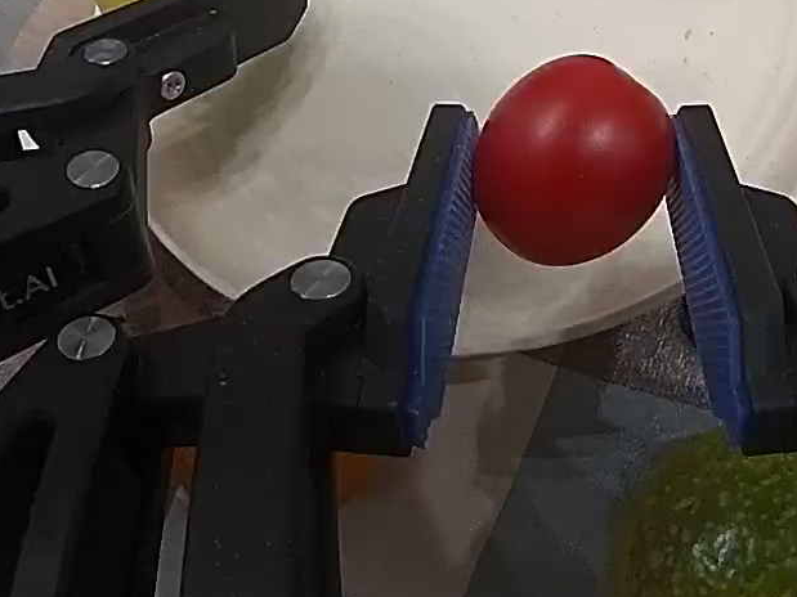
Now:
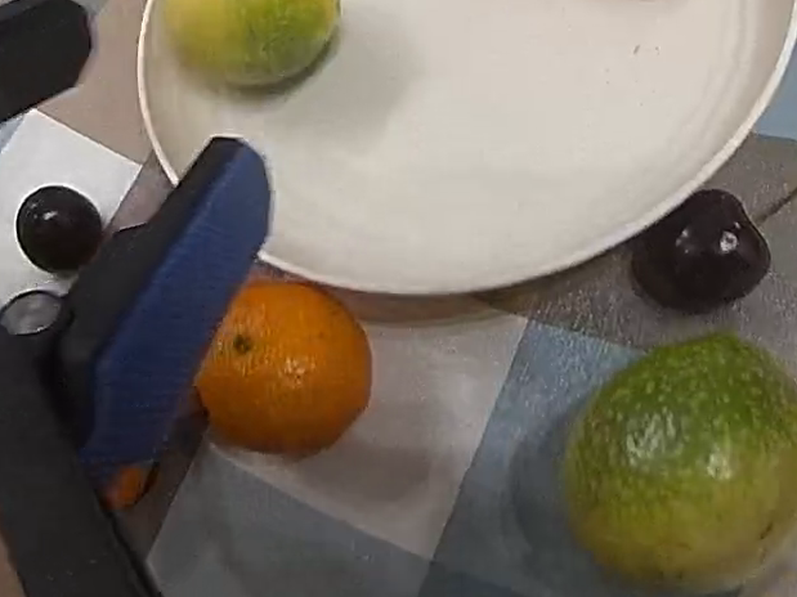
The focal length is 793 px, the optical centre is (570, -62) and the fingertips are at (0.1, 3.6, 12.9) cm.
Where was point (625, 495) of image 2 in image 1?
out of view
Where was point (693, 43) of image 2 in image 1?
[755, 26]
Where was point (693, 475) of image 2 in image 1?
out of view
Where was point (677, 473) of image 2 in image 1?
out of view
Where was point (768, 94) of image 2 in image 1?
out of view
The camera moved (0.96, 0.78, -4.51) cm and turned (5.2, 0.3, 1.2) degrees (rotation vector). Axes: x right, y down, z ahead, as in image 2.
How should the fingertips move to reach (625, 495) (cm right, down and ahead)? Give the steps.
Same point in image 1: out of view, so can't triangulate
Depth ~ 11.9 cm
Right of the camera ~ 1.0 cm
Down from the camera ~ 10.3 cm
From the fingertips = (right, down, depth) - fingertips = (1.0, 10.3, 11.9) - (0.1, 3.6, 12.9) = (0.9, 6.7, -1.0) cm
Would closing now pinch that exact spot? no
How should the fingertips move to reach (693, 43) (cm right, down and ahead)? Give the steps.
Same point in image 1: (755, 26)
Lens distortion: small
With the camera's turn undone = (755, 26) rotated by (-5.2, -0.3, -1.2) degrees = (756, 96)
Parallax in x = 756 - 693 = 63 px
Pixels from centre = 756 - 570 = 186 px
Depth = (focal length * move right - pixels from centre * move ahead) / parallax = (793 * 0.96 - 186 * (-4.51)) / 63 = (761.28 - (-838.86)) / 63 = 1600.14 / 63 = 25.4 cm
Right of the camera = (x - centre x) * depth / focal length = (693 - 570) * 25.4 / 793 = 3.9 cm
Down from the camera = (y - centre y) * depth / focal length = (43 - (-62)) * 25.4 / 793 = 3.4 cm
From the fingertips = (right, down, depth) - fingertips = (3.9, 3.4, 25.4) - (0.1, 3.6, 12.9) = (3.8, -0.2, 12.5) cm
Would closing now pinch that exact spot? no
